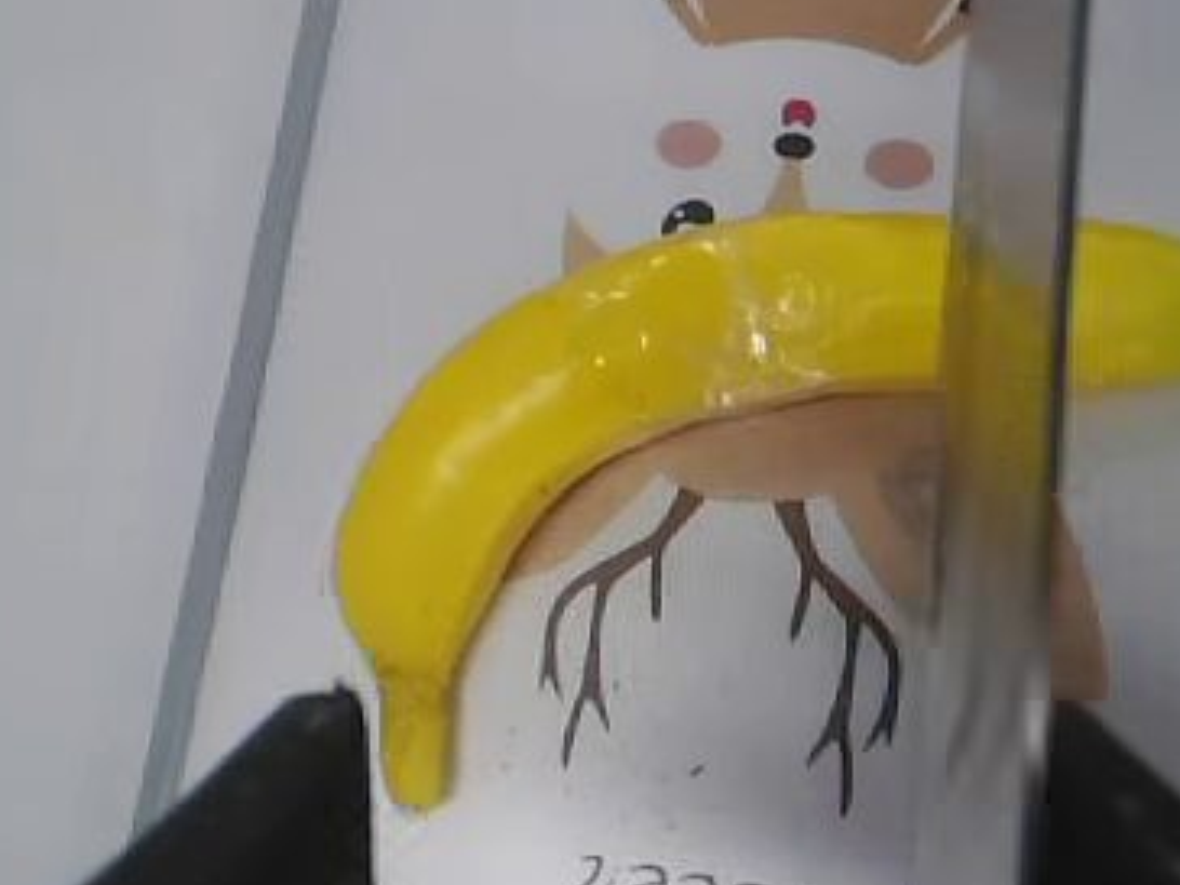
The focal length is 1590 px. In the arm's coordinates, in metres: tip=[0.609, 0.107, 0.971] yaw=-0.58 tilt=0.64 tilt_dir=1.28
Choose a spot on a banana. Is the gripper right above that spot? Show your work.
Banana: at (776, 309)
Where the gripper would land: (859, 815)
Offset right in the picture ≈ -0.011 m
Offset up in the picture ≈ 0.087 m
Picture right, in the arm's axes = (cos(yaw), sin(yaw)) = (cos(-0.58), sin(-0.58)) = (0.836, -0.548)
Picture up, in the arm's axes = (-sin(yaw), cos(yaw)) = (0.548, 0.836)
Move = offset right × picture right + offset up × picture up = -0.011 × (0.836, -0.548) + 0.087 × (0.548, 0.836) = (0.038, 0.079) m
New position = tip + move = (0.609, 0.107) + (0.038, 0.079) = (0.647, 0.186) m
Distance to move = √(0.038² + 0.079²) = 0.088 m
Lined up (within 0.02 m)? 0.088 ≥ 0.02, so no
